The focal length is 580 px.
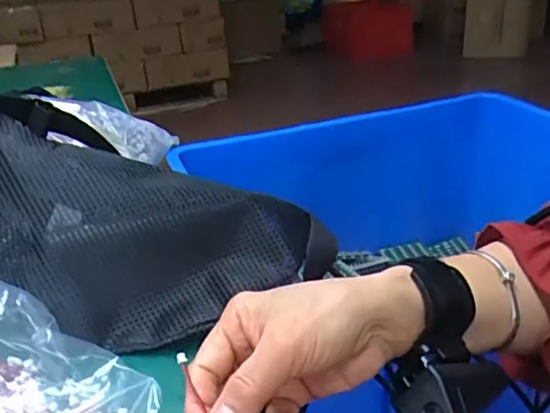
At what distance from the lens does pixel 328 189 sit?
1.00 metres

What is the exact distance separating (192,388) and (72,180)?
20.0cm

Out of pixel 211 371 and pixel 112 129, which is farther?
pixel 112 129

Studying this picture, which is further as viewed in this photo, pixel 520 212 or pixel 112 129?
pixel 520 212

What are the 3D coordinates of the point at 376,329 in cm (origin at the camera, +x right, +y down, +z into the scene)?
(5.3, 6.5, 30.8)

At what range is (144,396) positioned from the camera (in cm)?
32.4

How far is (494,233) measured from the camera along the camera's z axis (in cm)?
37.2

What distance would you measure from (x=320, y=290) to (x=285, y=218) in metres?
0.13

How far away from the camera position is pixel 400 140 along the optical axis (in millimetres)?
969

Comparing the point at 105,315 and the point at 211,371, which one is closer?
the point at 211,371

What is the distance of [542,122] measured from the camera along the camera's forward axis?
0.94 metres

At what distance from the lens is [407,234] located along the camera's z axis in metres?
1.09

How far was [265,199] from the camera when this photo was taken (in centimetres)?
43.3

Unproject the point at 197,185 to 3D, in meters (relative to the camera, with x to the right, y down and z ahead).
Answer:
(-0.057, -0.016, 0.432)

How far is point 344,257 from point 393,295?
649mm

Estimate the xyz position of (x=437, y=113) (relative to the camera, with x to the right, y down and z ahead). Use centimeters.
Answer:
(26.8, -15.4, 96.6)

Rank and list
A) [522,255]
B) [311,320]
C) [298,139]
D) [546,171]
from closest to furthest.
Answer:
1. [311,320]
2. [522,255]
3. [298,139]
4. [546,171]

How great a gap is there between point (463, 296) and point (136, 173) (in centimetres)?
24.5

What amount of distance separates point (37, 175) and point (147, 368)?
16.6 cm

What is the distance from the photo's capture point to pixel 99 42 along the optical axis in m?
2.73

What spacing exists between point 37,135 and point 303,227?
0.22 metres

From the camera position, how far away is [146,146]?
2.062ft

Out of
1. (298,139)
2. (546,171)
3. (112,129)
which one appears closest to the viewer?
(112,129)
